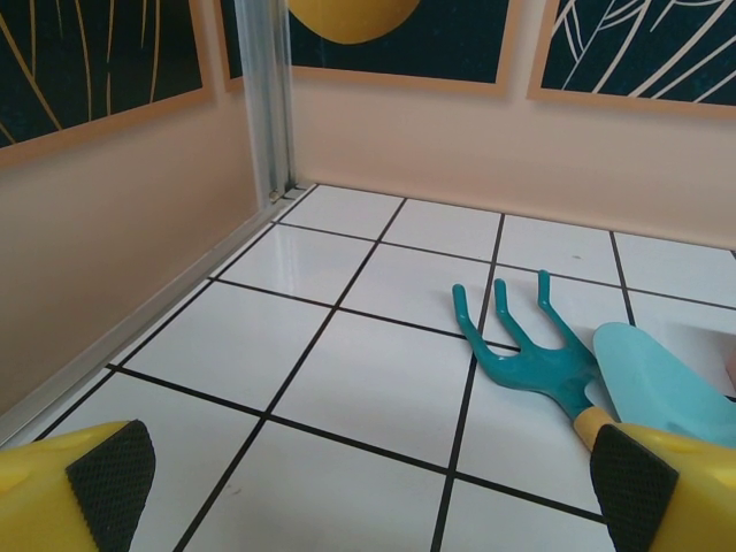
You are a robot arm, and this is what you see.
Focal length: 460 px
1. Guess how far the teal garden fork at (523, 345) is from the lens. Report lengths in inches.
11.1 inches
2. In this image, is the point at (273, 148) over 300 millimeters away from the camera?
yes
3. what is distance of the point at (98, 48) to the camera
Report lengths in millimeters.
305 millimeters
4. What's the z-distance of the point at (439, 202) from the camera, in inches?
18.5 inches
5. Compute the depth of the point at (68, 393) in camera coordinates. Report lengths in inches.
9.9 inches
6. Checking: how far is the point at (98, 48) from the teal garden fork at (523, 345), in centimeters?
34.3 centimeters
